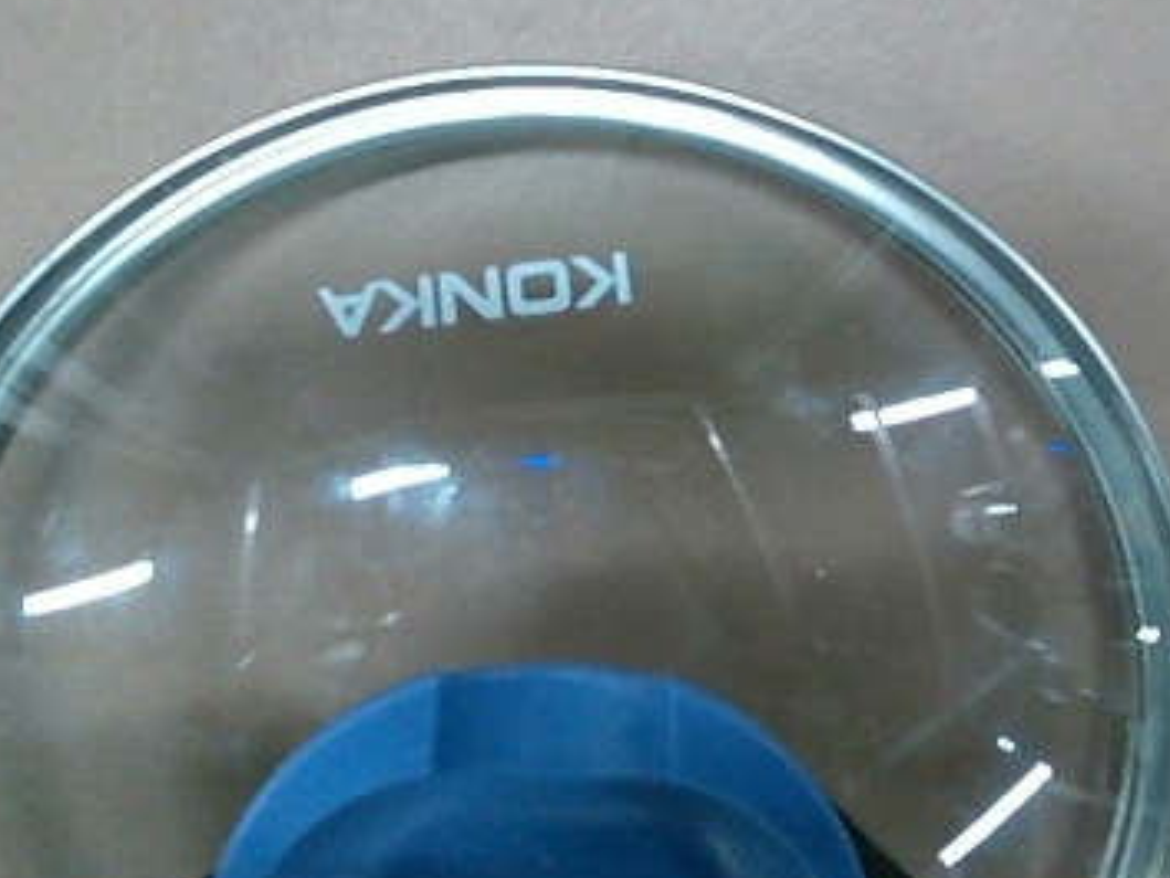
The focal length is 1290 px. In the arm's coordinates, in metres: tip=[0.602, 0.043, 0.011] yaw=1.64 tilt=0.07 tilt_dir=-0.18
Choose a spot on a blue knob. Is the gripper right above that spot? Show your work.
Blue knob: pixel (548, 876)
Where the gripper would land: (592, 755)
Gap right in the picture ≈ 0.001 m
Gap up in the picture ≈ 0.019 m, after correcting for the viewing angle (in raw pixels, the point is below the landing spot)
Picture right, in the arm's axes = (cos(yaw), sin(yaw)) = (cos(1.64), sin(1.64)) = (-0.069, 0.998)
Picture up, in the arm's axes = (-sin(yaw), cos(yaw)) = (-0.998, -0.069)
Move = gap right × picture right + gap up × picture up = 0.001 × (-0.069, 0.998) + 0.019 × (-0.998, -0.069) = (-0.019, 0.000) m
Goal = tip + move = (0.602, 0.043) + (-0.019, 0.000) = (0.583, 0.043) m
Distance to move = √((-0.019)² + 0.000²) = 0.019 m
Lined up (within 0.02 m)? 0.019 < 0.02, so yes
